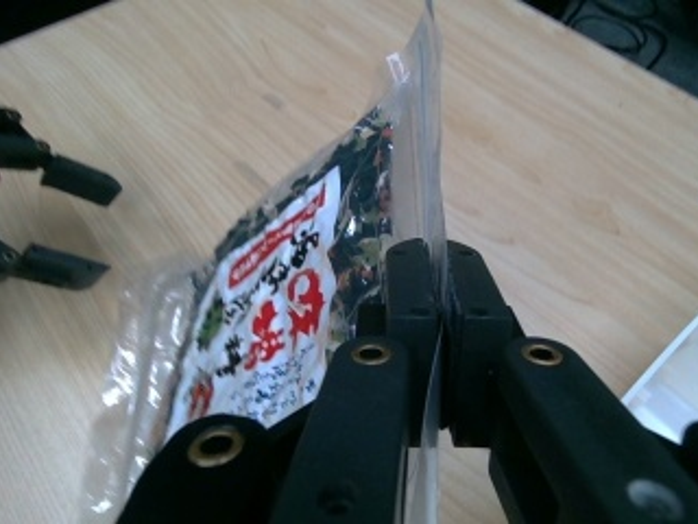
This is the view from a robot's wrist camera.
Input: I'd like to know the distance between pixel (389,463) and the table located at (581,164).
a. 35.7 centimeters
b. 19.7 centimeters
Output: a
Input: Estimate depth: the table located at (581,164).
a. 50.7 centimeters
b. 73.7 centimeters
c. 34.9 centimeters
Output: c
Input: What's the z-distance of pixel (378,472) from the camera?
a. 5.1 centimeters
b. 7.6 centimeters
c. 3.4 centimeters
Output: a
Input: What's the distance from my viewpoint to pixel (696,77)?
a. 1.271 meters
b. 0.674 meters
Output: a
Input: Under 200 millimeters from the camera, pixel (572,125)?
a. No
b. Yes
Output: a
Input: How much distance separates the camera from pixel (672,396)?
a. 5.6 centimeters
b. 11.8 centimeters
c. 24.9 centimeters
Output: c
